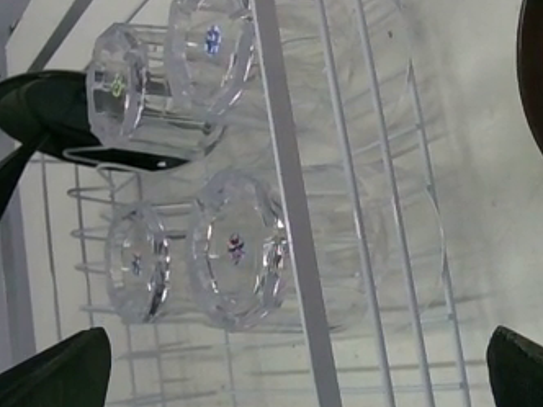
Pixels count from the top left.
Input: What's the distance from my viewpoint to pixel [188, 371]? [mm]
Output: 522 mm
Input: From the camera, how far is pixel [44, 107]? [mm]
Output: 424 mm
Input: between pixel [519, 41] and pixel [30, 200] which is further from camera
Output: pixel [30, 200]
Input: Tell me which of pixel [136, 62] and pixel [236, 89] is more distant from the lens.
Output: pixel [136, 62]
Input: Estimate how far pixel [188, 371] lies from pixel [136, 62] in the physical scene. [mm]
Output: 279 mm
Input: How far is pixel [519, 41] away from pixel [236, 89]? [mm]
Output: 116 mm
